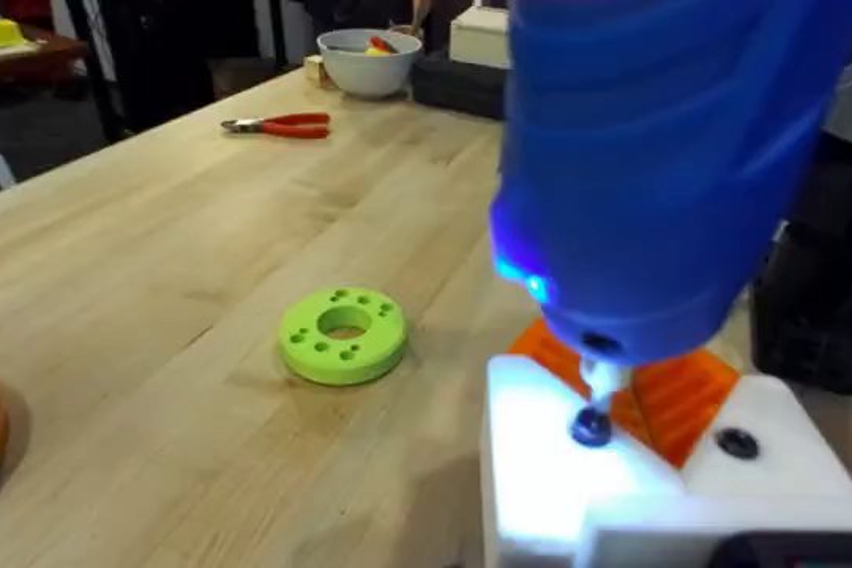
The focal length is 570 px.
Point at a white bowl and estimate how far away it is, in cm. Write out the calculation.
Location: (369, 59)
Edges: (324, 63), (412, 63)
Size in the image = 412 - 324 = 88 px
Physical size ≈ 12.4 cm
Depth = focal length · physical size / size in the image = 570 · 12.4 / 88 = 80.3 cm
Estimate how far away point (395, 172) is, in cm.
65.5
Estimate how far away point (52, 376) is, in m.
0.37
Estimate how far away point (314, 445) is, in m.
0.34
